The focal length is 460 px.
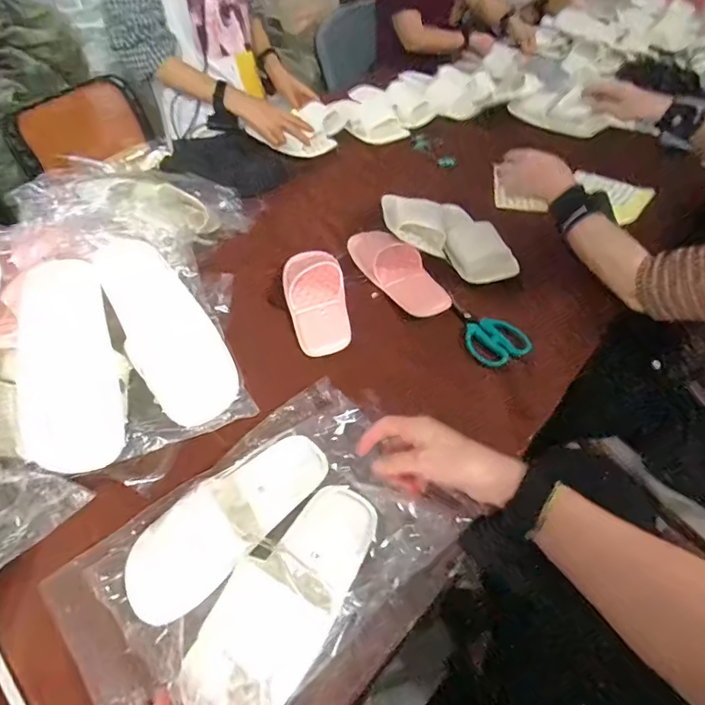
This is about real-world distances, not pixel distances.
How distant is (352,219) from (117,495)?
0.635 m

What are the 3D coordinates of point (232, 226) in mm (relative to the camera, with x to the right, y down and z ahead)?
(-229, -240, 877)

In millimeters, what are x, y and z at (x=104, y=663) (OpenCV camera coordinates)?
(-230, 289, 429)

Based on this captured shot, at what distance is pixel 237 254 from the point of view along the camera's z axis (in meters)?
0.820

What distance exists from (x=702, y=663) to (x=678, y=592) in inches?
1.72

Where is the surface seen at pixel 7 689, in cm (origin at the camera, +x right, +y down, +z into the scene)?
(-31.3, 30.6, 42.0)

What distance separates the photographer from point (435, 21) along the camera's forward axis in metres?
1.825

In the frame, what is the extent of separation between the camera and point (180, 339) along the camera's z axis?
63.2 centimetres

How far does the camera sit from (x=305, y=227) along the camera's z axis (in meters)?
0.903

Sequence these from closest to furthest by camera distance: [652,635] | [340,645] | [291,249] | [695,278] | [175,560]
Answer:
[652,635] < [340,645] < [175,560] < [695,278] < [291,249]

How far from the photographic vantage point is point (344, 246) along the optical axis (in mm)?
841

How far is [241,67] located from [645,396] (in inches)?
45.58

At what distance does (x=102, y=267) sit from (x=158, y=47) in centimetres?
62.4

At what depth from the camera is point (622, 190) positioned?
0.942m

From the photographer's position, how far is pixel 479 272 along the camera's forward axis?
0.780m

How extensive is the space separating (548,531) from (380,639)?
206 millimetres

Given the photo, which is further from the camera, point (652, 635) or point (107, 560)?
point (107, 560)

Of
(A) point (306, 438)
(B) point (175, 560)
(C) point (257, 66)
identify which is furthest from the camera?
(C) point (257, 66)

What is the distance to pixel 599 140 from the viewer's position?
3.859 feet

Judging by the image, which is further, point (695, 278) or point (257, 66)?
point (257, 66)

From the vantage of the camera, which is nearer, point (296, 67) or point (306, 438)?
point (306, 438)

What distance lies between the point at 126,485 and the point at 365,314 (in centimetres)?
40.9

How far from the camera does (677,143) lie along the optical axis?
0.917 metres
